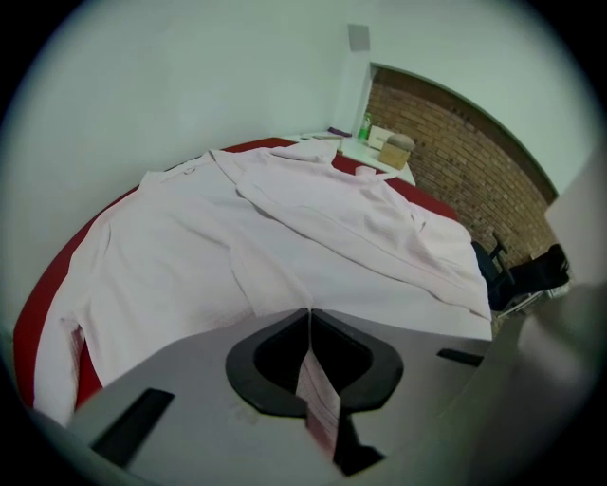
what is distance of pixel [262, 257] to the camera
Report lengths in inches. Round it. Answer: Close to 5 in.
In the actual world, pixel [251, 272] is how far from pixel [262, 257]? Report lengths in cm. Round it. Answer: I'd say 2 cm.
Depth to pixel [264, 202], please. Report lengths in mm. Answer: 191 mm from the camera.
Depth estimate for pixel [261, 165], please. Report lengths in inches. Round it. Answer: The depth is 12 in.
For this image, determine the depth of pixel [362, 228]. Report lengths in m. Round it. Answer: That's 0.19 m.
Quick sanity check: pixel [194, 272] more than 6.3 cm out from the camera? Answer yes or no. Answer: yes
